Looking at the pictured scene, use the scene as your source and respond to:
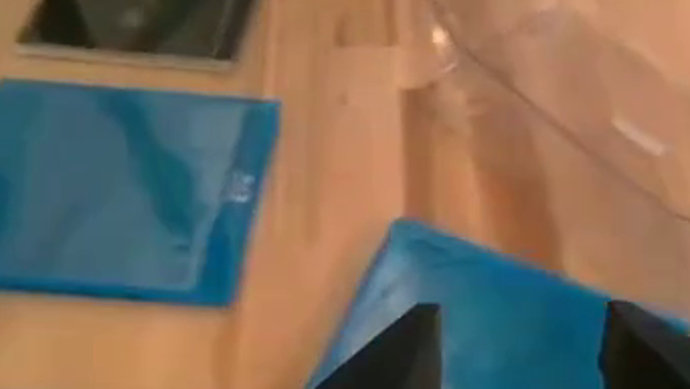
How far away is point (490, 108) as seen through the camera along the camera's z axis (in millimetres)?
421

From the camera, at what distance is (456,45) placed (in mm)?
454

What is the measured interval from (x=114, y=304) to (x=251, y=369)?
0.276ft

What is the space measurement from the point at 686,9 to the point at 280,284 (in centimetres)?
35.6

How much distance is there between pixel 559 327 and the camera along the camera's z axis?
0.328 meters

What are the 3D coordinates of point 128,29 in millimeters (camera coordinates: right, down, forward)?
(-145, -113, 487)

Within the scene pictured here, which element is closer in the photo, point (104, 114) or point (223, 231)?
point (223, 231)

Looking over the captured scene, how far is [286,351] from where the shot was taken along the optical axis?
0.343 metres

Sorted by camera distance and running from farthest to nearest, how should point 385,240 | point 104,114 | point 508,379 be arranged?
point 104,114
point 385,240
point 508,379

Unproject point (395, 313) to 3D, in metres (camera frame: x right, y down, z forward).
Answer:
(0.028, 0.062, 0.343)

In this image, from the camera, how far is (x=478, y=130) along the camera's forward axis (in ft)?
1.352

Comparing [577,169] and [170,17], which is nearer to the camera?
[577,169]

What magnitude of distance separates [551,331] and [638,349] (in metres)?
0.263

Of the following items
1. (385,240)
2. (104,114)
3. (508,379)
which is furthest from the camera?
(104,114)

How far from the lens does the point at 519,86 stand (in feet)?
1.409

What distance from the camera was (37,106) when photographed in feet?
1.477

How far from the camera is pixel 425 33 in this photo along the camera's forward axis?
0.463 meters

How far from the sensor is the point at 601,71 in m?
0.430

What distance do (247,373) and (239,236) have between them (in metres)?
0.079

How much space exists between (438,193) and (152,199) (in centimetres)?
16.5

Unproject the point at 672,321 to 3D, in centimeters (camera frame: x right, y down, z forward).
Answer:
(17.6, 6.8, 32.6)

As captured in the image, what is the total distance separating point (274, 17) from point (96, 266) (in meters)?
0.213
